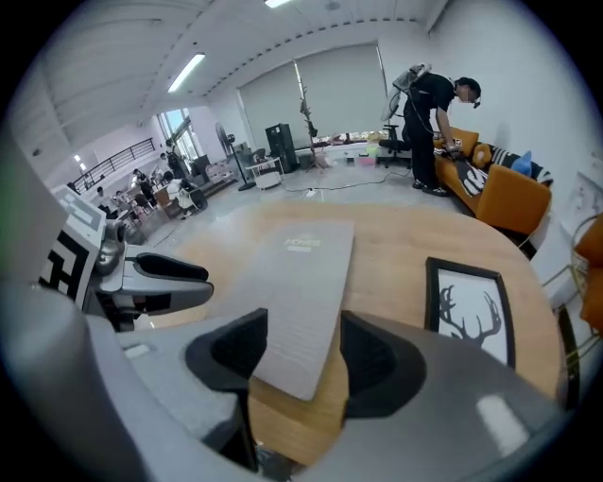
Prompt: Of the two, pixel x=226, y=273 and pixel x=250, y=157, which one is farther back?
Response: pixel x=250, y=157

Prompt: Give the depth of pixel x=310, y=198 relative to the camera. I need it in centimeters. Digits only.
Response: 164

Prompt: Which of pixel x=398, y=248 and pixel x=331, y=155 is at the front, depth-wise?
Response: pixel x=398, y=248

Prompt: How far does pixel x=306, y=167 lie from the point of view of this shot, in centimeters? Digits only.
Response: 302

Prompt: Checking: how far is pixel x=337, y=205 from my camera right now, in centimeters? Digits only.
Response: 41

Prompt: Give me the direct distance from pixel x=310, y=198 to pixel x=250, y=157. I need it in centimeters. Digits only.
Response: 313

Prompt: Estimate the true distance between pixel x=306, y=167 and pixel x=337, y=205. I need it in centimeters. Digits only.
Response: 303

